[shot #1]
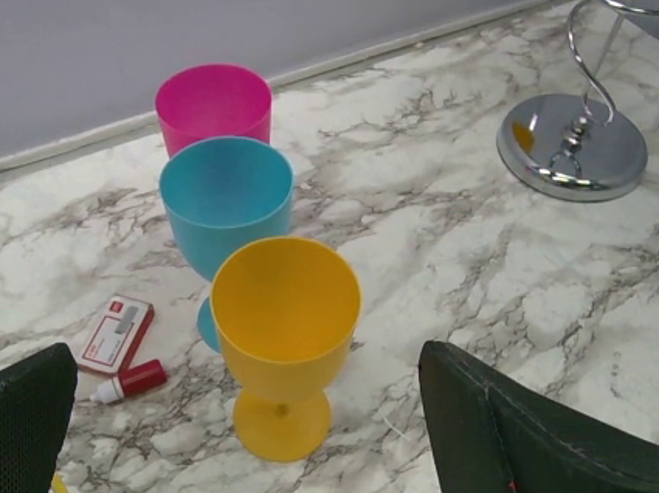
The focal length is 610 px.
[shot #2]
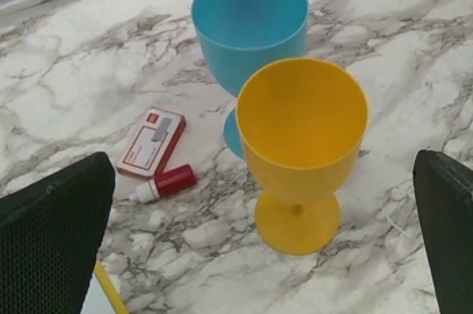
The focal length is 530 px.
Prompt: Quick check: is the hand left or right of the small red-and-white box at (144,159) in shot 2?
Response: right

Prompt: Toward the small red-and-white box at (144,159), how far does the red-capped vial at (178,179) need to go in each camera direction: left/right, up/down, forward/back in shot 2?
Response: 0.034 meters left, then 0.016 meters up, then 0.014 meters forward

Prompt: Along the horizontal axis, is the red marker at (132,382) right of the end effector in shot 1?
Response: no

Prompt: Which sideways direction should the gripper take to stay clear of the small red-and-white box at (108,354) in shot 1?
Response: right

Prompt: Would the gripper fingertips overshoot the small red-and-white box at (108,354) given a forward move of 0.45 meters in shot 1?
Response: yes

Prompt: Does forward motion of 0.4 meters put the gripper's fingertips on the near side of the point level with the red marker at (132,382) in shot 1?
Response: no

